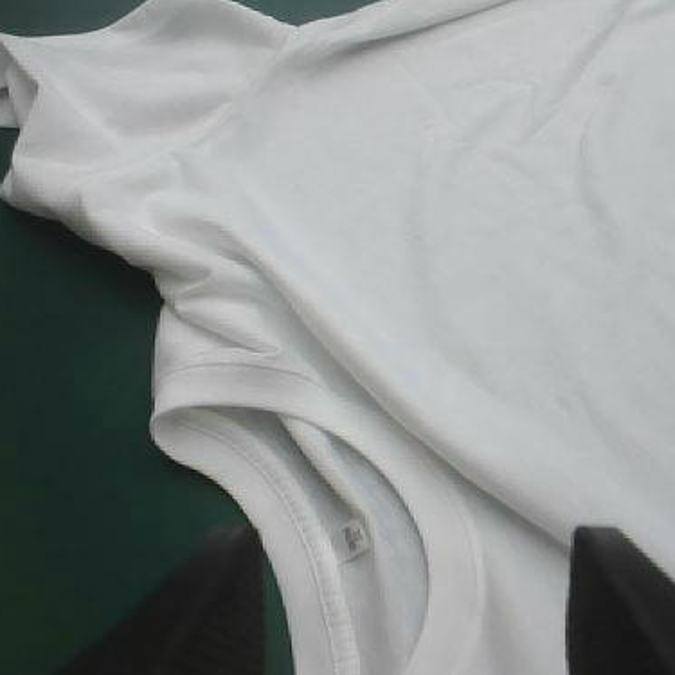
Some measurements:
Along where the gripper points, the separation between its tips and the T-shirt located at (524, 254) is 338 mm.
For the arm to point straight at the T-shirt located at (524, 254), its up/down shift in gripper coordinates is 40 mm down.
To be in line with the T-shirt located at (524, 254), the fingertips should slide 59 mm right.
